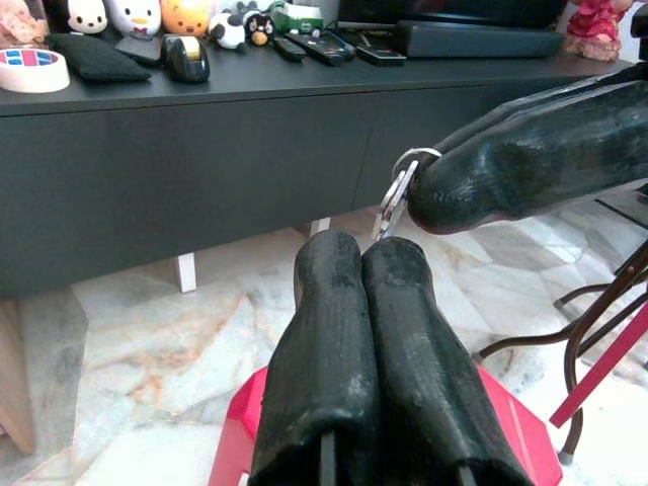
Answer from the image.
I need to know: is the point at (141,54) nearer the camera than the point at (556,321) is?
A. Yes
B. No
A. Yes
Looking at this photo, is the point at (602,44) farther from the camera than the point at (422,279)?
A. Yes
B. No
A. Yes
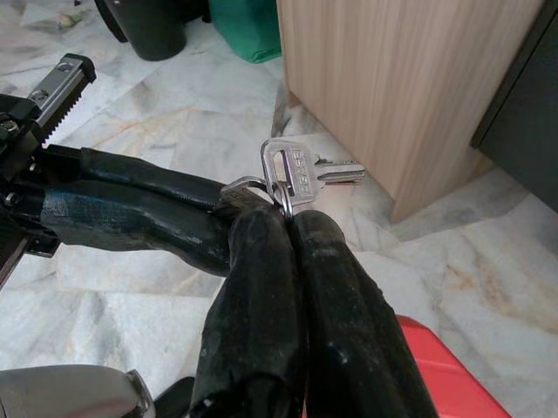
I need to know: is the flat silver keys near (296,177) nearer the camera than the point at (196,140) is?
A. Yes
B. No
A. Yes
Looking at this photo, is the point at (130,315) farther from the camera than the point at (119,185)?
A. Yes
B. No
A. Yes
